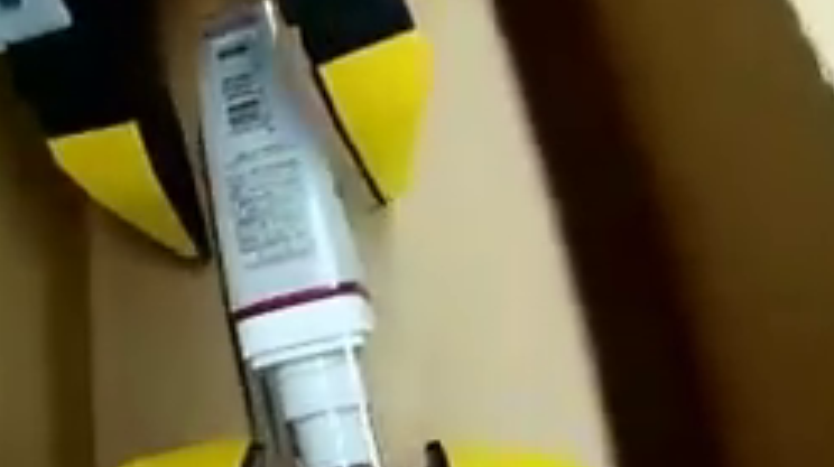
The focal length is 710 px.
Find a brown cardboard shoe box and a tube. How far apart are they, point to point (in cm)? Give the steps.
Brown cardboard shoe box: at (791, 226), depth: about 9.1 cm
Tube: at (290, 277), depth: about 13.7 cm
Offset in the image plane: about 8.0 cm
Depth offset = 13.7 - 9.1 = 4.6 cm
Straight-line distance = sqrt(offset in the image plane^2 + depth offset^2) = sqrt(8.0^2 + 4.6^2) = 9.2 cm
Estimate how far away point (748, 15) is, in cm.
9.7
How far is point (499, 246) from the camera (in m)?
0.167
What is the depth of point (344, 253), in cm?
14.2
